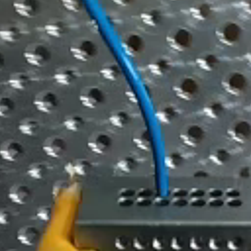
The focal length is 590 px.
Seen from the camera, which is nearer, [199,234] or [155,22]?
[199,234]

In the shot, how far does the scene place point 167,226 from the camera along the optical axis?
0.406ft

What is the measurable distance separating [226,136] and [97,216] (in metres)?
0.126

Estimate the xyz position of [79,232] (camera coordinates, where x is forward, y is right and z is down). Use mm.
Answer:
(127, -10, 23)

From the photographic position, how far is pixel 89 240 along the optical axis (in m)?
0.127

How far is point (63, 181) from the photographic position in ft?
0.859

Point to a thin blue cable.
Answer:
[100, 20]

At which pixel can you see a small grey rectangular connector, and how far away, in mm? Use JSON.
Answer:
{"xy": [177, 220], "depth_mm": 124}

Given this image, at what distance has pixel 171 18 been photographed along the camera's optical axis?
235mm

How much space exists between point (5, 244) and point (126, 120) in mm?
83

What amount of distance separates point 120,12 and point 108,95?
0.113 feet

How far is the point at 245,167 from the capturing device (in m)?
0.245

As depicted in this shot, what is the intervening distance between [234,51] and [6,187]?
0.383 ft

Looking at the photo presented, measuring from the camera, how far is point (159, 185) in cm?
13.4

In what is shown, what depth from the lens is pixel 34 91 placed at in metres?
0.253

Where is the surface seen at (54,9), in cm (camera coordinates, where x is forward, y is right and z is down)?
(24.3, -2.9, -4.7)

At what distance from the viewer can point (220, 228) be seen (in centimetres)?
12.3

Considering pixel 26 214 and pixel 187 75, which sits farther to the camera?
pixel 26 214

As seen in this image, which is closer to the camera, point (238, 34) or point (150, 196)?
point (150, 196)
